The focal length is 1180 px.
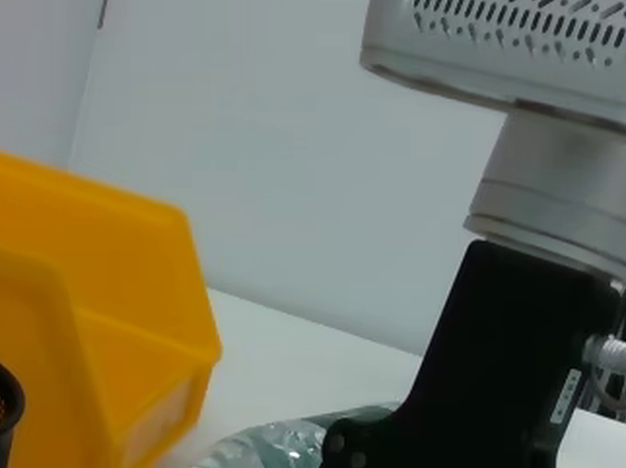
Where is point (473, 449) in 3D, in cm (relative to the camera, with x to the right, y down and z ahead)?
(4.5, 6.2, 34.2)

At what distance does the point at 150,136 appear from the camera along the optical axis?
0.867m

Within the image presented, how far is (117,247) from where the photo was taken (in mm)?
538

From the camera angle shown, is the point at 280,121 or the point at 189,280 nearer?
the point at 189,280

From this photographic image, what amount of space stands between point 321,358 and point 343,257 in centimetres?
10.5

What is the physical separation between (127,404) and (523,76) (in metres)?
0.288

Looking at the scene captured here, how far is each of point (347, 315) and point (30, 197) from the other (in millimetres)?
354

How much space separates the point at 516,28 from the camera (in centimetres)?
31.5

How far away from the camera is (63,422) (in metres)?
0.421

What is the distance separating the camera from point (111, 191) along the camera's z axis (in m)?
0.538

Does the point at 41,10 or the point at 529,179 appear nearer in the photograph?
the point at 529,179

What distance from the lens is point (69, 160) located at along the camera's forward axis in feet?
2.893

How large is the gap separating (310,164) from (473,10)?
1.732ft

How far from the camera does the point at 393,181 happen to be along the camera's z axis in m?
0.835

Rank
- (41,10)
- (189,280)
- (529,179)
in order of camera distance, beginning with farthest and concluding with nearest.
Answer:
1. (41,10)
2. (189,280)
3. (529,179)

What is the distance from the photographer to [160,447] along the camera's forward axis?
50.0cm

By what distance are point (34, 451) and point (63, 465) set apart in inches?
0.49

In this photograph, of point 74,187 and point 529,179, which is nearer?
point 529,179

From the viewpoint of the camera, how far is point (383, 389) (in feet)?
2.435

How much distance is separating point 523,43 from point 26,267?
0.624 ft

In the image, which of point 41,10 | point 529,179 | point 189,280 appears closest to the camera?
point 529,179

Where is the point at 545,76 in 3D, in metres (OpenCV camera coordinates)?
(0.058, -0.039, 0.312)

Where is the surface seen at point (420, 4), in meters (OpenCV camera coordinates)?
(0.028, -0.060, 0.325)
